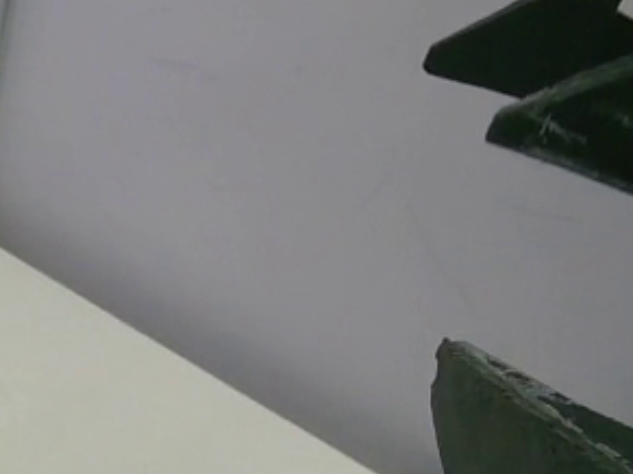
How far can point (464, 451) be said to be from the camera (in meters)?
0.134

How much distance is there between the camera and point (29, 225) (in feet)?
3.328

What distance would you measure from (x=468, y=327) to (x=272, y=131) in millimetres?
271

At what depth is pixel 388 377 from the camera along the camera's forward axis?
897mm

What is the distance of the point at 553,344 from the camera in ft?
2.724

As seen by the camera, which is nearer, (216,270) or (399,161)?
(399,161)

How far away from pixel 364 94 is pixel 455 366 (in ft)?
2.305

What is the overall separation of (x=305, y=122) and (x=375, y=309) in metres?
0.201

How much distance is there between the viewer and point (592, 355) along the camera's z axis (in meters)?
0.820

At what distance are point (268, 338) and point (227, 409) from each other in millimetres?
98

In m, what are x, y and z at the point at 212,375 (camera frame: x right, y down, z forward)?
(-0.121, 0.159, 0.973)

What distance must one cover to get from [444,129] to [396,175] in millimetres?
63

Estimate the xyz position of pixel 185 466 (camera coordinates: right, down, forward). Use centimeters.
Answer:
(-12.2, 21.4, 78.2)

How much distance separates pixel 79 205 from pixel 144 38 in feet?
0.714

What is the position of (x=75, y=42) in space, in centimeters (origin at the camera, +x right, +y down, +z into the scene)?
(-26.7, -21.6, 92.0)

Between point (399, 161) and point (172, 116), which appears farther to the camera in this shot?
point (172, 116)

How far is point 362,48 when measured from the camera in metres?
0.814

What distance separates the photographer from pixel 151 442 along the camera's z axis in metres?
0.793

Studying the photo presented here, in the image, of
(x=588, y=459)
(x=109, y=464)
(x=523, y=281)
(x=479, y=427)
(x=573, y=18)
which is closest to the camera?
(x=588, y=459)

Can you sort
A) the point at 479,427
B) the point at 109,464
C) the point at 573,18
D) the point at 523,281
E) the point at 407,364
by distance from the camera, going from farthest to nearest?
the point at 407,364 > the point at 523,281 > the point at 109,464 > the point at 573,18 > the point at 479,427

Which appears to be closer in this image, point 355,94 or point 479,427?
point 479,427

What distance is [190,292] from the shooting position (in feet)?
3.136

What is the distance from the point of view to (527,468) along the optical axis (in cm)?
11.0
